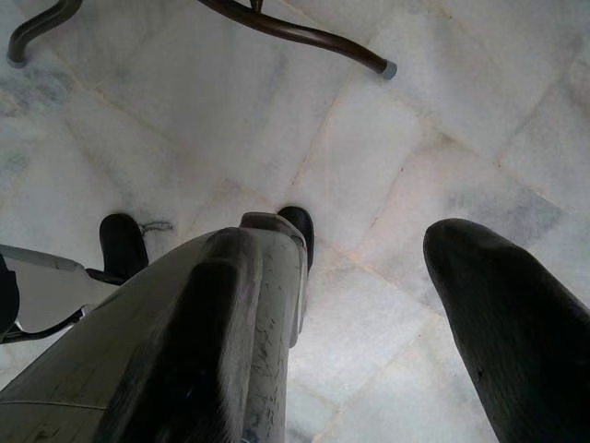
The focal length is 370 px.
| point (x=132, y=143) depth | 62.9 cm |
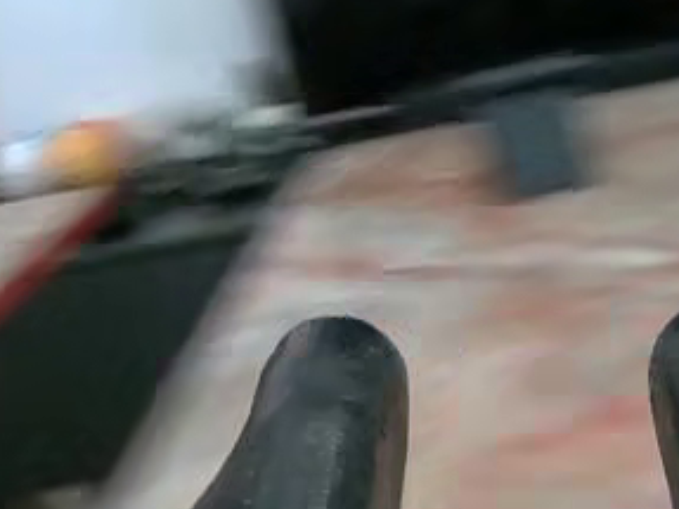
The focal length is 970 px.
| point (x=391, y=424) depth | 8.6 cm |
